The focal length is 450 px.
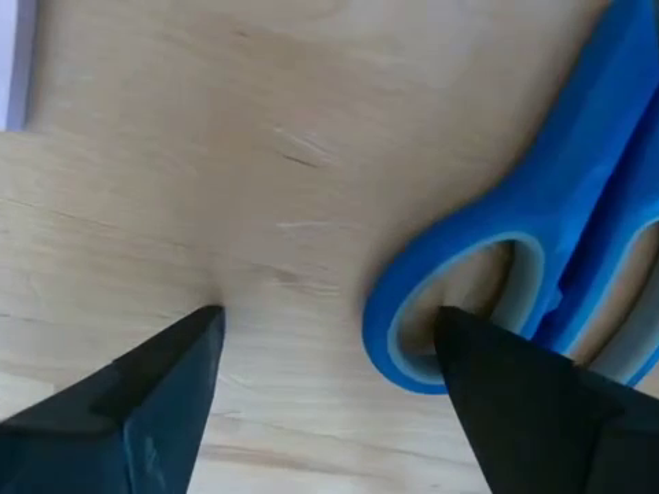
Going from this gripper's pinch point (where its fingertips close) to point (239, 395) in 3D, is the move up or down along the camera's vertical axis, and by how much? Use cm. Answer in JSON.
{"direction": "down", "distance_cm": 2.1}

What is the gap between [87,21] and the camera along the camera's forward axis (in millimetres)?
78

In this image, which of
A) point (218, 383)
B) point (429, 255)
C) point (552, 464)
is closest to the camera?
point (552, 464)

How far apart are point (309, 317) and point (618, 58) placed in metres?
0.08

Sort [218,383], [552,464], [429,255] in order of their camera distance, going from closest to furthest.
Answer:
1. [552,464]
2. [429,255]
3. [218,383]

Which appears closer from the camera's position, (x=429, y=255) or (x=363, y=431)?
(x=429, y=255)

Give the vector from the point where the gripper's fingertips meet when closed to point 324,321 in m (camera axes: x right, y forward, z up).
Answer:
(-0.002, 0.001, 0.000)

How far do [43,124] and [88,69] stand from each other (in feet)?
0.05

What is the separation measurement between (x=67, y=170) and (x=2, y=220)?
0.066 feet

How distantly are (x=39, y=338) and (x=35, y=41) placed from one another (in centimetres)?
6.9

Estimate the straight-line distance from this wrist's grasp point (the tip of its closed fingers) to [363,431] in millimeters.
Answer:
39

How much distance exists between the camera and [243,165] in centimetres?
9.2

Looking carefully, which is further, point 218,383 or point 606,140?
point 218,383

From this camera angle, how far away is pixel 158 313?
0.10 m

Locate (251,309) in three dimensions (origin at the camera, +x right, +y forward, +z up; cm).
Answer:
(-1.9, 10.7, -1.5)

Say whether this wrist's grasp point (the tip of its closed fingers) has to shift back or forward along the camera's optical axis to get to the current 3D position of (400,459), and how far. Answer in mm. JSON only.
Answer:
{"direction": "forward", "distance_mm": 24}

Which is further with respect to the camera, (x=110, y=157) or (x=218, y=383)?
(x=218, y=383)

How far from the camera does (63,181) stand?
0.294 feet

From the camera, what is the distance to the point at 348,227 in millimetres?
100

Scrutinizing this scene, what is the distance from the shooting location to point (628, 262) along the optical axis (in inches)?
4.07

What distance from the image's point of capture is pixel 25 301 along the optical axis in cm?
10.0

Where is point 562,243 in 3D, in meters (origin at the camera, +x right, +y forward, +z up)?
(0.045, 0.091, 0.001)

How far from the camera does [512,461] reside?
0.273 ft

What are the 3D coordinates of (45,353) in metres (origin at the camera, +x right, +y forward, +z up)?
(-0.072, 0.107, -0.027)

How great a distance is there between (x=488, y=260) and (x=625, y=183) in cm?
2.8

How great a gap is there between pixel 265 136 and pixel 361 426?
0.275 feet

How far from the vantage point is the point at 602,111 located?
84 mm
